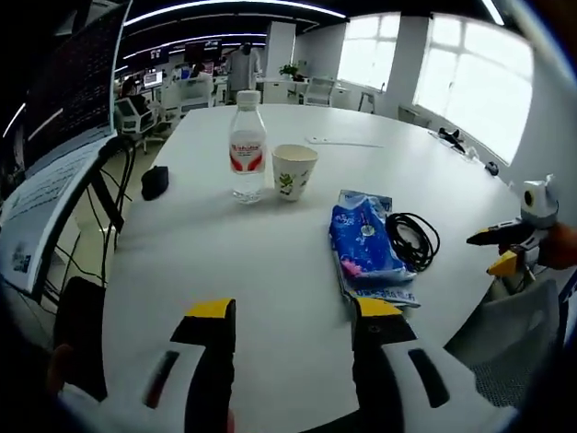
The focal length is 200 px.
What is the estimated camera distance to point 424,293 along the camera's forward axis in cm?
21.2

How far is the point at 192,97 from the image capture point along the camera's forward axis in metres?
1.997

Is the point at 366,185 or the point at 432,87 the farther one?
the point at 432,87

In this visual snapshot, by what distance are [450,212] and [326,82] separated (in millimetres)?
3142

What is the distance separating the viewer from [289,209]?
0.315 meters

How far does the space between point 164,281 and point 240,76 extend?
2.817 m

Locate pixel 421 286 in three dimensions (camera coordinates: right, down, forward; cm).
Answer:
(19.2, 10.2, 22.1)

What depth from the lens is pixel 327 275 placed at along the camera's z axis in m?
0.232

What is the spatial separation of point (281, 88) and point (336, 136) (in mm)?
2793

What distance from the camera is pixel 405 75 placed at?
2.046 m

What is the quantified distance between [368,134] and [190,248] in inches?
29.77

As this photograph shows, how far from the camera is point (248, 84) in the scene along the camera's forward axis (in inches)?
86.86

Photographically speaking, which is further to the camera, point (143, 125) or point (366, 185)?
point (143, 125)

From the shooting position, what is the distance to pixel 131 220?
0.854ft

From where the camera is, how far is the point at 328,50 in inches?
143.06

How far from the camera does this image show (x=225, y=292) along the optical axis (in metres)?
0.203

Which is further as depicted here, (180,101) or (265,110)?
(180,101)

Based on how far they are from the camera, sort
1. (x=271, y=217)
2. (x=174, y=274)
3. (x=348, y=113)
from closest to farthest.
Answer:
(x=174, y=274)
(x=271, y=217)
(x=348, y=113)

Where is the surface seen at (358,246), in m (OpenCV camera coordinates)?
(0.092, 0.040, 0.244)

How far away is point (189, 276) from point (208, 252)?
0.043m

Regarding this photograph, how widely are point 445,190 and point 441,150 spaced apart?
0.625 m

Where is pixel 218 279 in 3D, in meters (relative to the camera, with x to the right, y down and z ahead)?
(-0.084, 0.075, 0.214)

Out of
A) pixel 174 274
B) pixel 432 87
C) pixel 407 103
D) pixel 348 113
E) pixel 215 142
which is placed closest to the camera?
pixel 174 274
